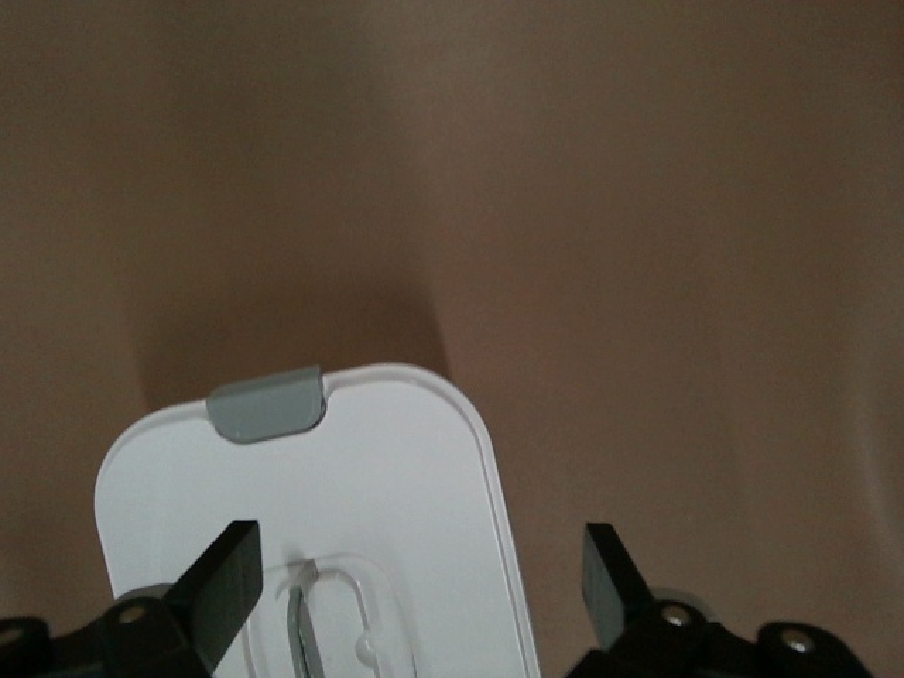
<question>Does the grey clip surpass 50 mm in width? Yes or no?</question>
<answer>no</answer>
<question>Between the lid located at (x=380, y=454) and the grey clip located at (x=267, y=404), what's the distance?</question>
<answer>68 mm</answer>
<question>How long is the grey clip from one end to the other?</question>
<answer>65 mm</answer>
